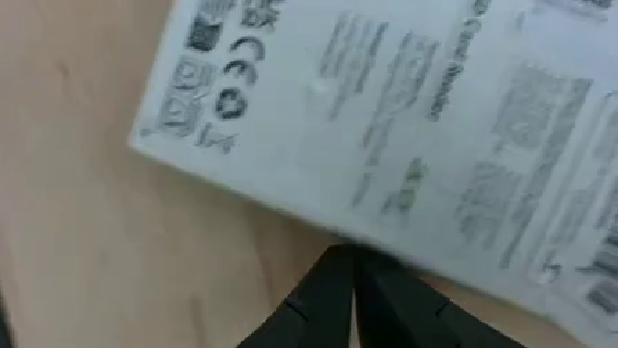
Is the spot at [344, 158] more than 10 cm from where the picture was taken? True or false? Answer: False.
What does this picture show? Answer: It shows a white printed package on a pale wooden surface, with the dark tips of a gripper next to it.
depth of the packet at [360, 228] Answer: 8.8 cm.
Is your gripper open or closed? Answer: It looks closed, or nearly so.
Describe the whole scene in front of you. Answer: A white box or packet covered in small printed text and symbols, including a recycling mark and CE-style marks, lies at an angle on a light wood-coloured surface. Black gripper fingers reach in from the bottom edge, close to the long side of the white item. The image is rather blurry.
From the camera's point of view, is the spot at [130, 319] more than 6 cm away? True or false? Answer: True.
